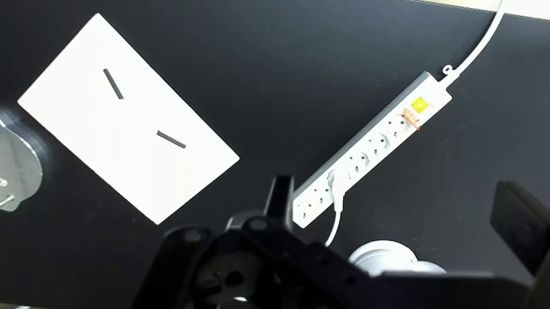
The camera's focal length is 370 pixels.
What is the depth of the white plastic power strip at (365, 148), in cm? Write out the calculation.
Actual span ~ 5.7 cm
Opposite edges: (354, 136), (378, 162)
Span in pixels = sqrt((378 - 354)**2 + (162 - 136)**2) = 35 px
Depth = focal length * actual span / span in pixels = 370 * 5.7 / 35 = 60.3 cm
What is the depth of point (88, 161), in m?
0.64
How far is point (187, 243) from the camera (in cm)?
10.3
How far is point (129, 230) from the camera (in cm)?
69.5
